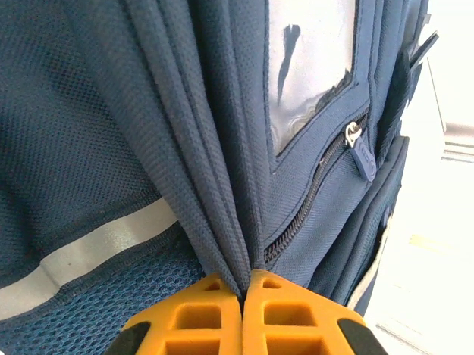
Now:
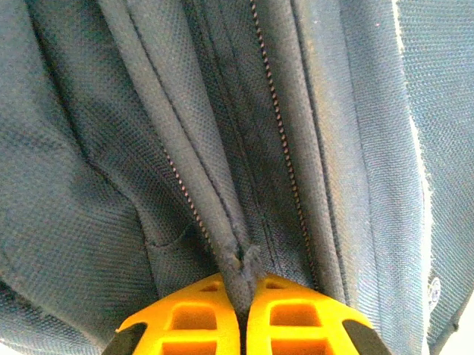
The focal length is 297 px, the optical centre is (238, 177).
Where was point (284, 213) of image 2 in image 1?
moved
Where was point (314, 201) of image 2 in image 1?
moved
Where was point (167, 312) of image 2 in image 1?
on the gripper
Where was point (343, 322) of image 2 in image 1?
on the gripper
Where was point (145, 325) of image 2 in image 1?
on the gripper
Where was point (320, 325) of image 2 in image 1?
on the gripper
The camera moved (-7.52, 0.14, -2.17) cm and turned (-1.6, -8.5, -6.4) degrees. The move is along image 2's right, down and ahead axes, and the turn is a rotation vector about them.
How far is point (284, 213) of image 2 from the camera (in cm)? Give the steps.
In image 1: it moved, so can't triangulate
Depth by eye: about 8.4 cm
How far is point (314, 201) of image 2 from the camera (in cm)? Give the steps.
In image 1: it moved, so can't triangulate
Depth by eye: about 7.5 cm
